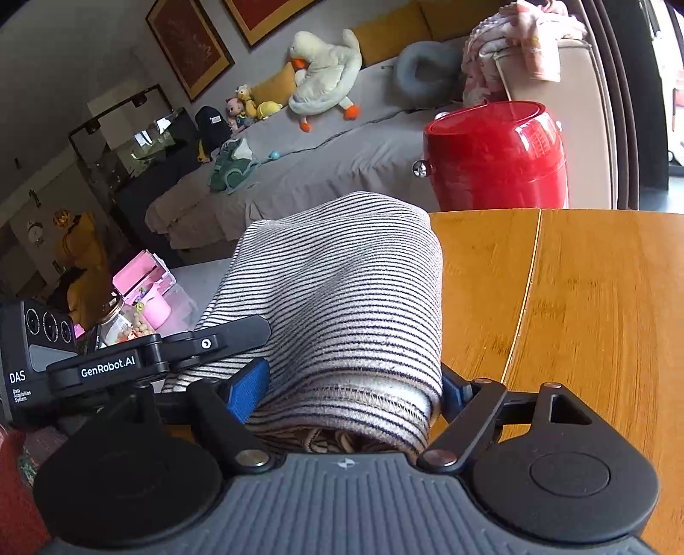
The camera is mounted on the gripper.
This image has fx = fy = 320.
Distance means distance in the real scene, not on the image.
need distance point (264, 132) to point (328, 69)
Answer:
~0.63m
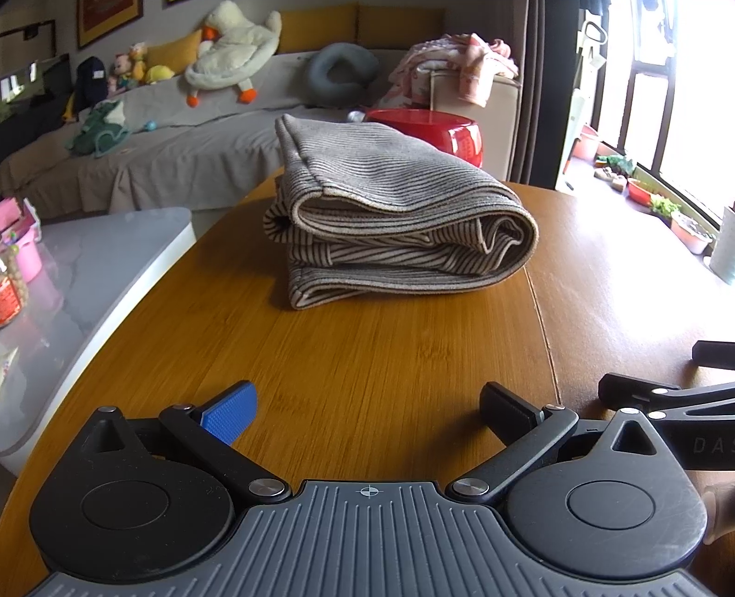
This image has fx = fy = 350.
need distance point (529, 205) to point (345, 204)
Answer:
~0.25m
